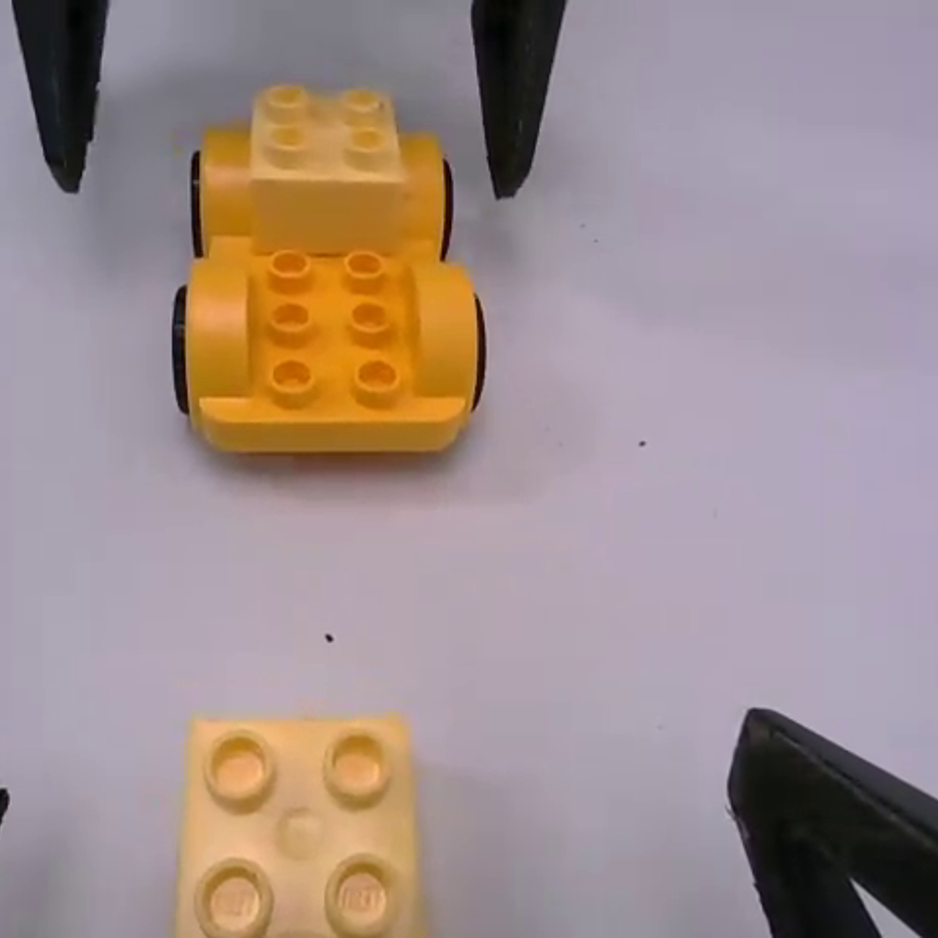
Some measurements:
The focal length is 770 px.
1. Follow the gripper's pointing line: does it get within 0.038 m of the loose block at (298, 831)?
Yes
